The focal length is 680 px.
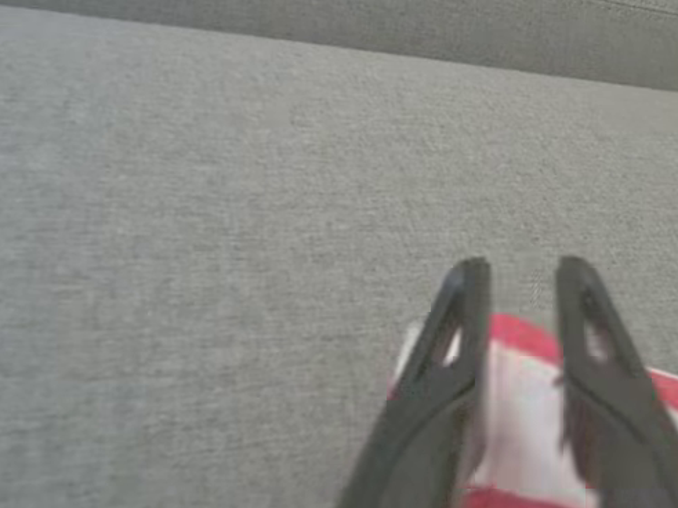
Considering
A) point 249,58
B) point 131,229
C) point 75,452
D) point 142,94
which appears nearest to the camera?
point 75,452

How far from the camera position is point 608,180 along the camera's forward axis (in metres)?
0.209

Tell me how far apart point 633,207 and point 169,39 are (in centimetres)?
15.5

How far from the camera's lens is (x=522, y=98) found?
23.9cm

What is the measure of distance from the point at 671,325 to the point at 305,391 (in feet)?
0.327

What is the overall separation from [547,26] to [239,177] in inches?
10.40

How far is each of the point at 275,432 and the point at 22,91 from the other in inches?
4.50

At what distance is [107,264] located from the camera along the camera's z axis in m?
0.159

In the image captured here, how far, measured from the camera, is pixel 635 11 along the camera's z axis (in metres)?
0.384

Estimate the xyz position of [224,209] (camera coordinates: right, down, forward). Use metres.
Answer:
(-0.026, -0.011, 0.174)

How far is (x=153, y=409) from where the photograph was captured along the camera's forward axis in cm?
14.0

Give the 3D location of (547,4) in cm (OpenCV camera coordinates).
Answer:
(11.8, -14.5, 36.8)

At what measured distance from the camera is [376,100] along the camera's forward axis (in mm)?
219

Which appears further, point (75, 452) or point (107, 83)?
point (107, 83)

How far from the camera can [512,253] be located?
0.179 m

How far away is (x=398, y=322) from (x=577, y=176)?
0.089 metres

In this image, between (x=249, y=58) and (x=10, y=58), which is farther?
(x=249, y=58)

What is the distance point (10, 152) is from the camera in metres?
0.176

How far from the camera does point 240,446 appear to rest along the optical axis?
0.137 meters

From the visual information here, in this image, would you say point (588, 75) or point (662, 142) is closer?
point (662, 142)

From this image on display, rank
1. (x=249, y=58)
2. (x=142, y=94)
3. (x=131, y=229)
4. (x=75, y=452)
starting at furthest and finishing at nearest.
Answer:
1. (x=249, y=58)
2. (x=142, y=94)
3. (x=131, y=229)
4. (x=75, y=452)

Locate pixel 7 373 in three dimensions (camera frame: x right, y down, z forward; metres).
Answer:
(-0.058, 0.021, 0.141)

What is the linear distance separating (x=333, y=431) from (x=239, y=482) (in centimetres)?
1.9
